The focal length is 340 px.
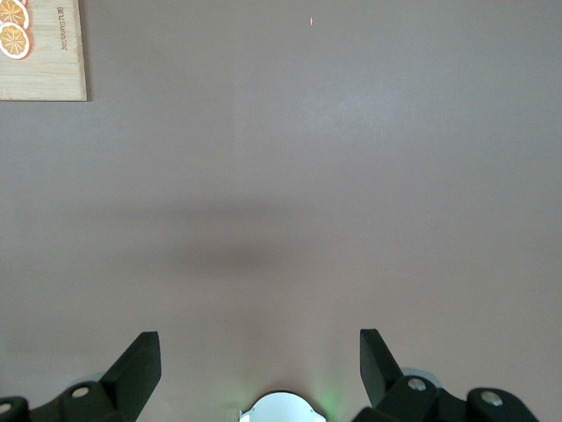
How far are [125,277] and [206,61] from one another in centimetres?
46.0

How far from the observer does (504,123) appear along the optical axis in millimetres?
612

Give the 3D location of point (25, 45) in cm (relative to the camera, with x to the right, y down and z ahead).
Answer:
(-47.2, -30.5, 61.6)

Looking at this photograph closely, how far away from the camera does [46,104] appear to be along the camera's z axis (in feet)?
2.11

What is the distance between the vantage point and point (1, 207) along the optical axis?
2.258 feet

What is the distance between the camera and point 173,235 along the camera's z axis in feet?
2.24

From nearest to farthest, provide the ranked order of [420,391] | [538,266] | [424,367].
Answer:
[420,391]
[538,266]
[424,367]

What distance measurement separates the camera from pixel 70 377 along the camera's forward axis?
75.7 cm

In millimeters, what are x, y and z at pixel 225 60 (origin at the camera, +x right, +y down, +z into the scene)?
(-105, -276, 615)

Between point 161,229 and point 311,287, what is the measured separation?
32.5cm

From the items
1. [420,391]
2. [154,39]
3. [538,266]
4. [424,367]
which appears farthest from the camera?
[424,367]

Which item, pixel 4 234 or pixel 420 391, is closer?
pixel 420 391

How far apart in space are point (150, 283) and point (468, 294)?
25.51 inches

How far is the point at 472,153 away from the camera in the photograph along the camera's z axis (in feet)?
2.05

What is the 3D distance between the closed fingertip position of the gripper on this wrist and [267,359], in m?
0.62

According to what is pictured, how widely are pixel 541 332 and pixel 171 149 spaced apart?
82.3 centimetres

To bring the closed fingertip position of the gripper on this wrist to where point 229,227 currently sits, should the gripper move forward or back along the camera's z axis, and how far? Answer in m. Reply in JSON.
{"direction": "forward", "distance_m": 0.510}

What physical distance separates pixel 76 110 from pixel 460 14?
0.72 metres

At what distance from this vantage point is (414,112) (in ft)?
2.02

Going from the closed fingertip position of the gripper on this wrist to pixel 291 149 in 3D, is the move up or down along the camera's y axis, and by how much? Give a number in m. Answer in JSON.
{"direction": "up", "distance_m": 0.177}

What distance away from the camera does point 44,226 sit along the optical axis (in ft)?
2.27

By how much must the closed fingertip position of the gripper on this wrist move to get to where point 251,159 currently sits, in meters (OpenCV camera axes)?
(-0.049, -0.160, 0.483)

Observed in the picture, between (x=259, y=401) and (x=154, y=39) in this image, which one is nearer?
(x=154, y=39)

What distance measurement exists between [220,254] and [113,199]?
0.24m

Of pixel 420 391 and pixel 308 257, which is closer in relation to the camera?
pixel 420 391

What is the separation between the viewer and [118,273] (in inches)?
27.71

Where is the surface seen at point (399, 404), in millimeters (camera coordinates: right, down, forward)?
(34, 56, 98)
